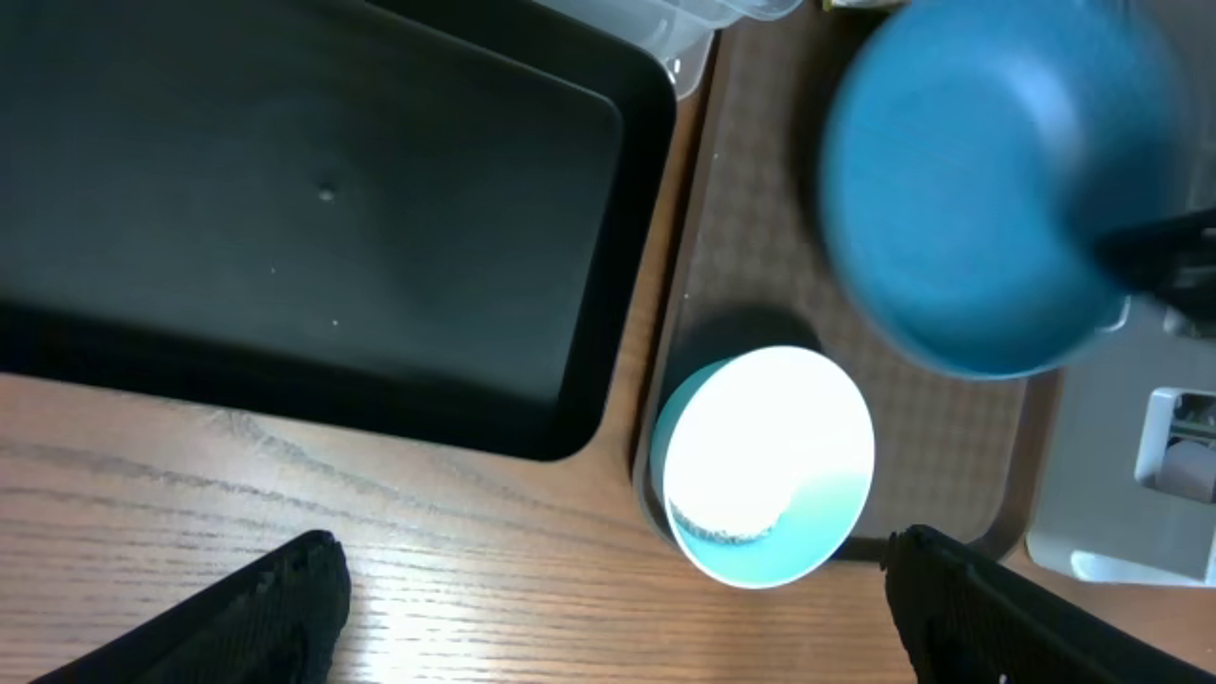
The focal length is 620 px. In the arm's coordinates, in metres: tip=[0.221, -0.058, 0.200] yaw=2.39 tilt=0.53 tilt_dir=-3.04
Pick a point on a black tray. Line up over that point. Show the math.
Black tray: pixel (331, 183)
Going straight down, the gripper lands at: (449, 387)
Error right in the picture ≈ -0.050 m
Error up in the picture ≈ 0.090 m
Picture right, in the arm's axes = (cos(yaw), sin(yaw)) = (cos(2.39), sin(2.39)) = (-0.731, 0.683)
Picture up, in the arm's axes = (-sin(yaw), cos(yaw)) = (-0.683, -0.731)
Move = error right * picture right + error up * picture up = -0.050 * (-0.731, 0.683) + 0.090 * (-0.683, -0.731) = (-0.025, -0.100) m
New position = tip + move = (0.221, -0.058) + (-0.025, -0.100) = (0.196, -0.158) m
Length of the move = sqrt((-0.025)^2 + (-0.100)^2) = 0.103 m
Already lined up (within 0.02 m)? 0.103 >= 0.02, so no
